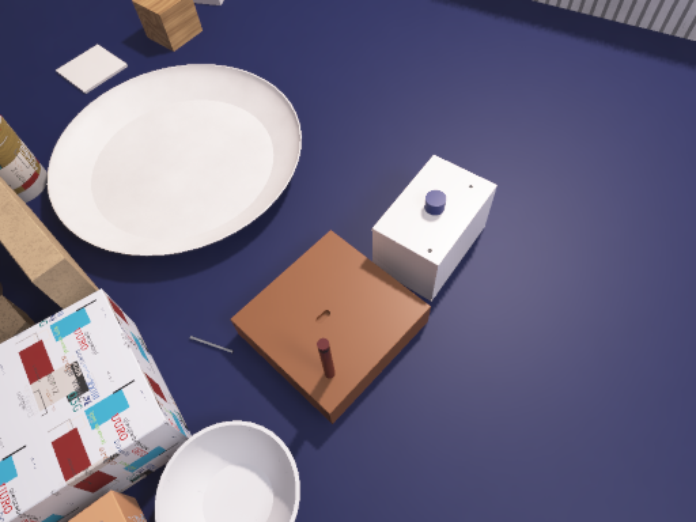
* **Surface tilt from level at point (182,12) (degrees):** 90
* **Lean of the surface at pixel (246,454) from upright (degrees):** 48
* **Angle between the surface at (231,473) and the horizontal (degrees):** 1
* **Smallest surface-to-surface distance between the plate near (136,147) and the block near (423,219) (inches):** 4.5
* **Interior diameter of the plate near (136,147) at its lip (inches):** 10.6
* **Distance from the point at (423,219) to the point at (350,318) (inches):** 4.2
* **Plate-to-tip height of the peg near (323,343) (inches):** 2.4
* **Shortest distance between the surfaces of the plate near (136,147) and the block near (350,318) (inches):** 2.6
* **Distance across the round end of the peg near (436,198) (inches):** 0.7
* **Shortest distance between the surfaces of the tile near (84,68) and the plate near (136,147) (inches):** 2.4
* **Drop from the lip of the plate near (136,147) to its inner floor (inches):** 1.0
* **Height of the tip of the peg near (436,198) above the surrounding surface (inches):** 0.5
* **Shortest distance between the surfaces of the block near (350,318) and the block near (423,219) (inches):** 0.4
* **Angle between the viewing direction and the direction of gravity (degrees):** 31
